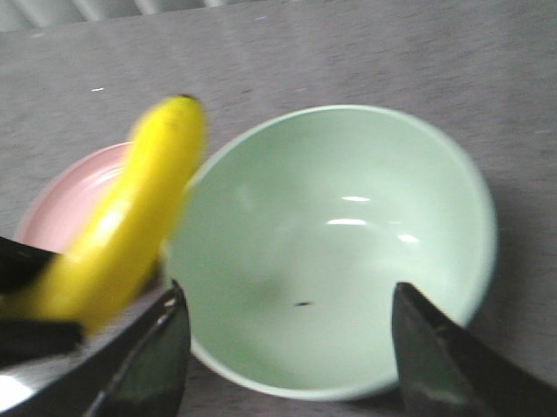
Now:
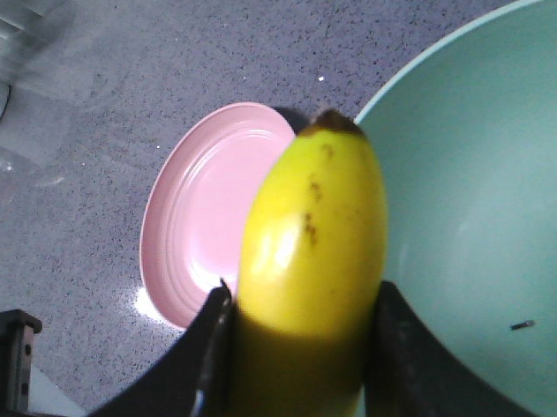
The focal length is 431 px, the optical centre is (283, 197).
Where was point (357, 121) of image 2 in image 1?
[226, 155]
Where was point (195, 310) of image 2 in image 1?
hidden
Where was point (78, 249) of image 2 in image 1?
out of view
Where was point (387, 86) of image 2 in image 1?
[248, 138]
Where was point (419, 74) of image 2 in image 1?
[268, 136]
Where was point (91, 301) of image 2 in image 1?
out of view
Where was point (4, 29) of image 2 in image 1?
out of view
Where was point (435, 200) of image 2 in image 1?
[267, 223]
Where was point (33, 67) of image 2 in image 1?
out of view
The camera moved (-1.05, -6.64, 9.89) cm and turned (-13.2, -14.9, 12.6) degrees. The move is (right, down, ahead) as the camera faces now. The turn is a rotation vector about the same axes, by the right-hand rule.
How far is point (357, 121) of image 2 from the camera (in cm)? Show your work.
Same point in image 1: (226, 155)
Lens distortion: small
Without the rotation = (226, 155) rotated by (13.2, 14.9, -12.6) degrees = (319, 53)
Parallax in y = 53 - 121 = -68 px
Pixels from centre = 53 - 197 = -144 px
Depth = (focal length × move down - pixels from centre × move ahead) / parallax = (431 × (-6.64) - (-144) × 9.89) / (-68) = (-2861.84 - (-1424.16)) / (-68) = -1437.68 / (-68) = 21.1 cm
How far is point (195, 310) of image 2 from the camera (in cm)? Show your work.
Same point in image 1: hidden, so can't triangulate
Estimated depth ≈ 36.0 cm
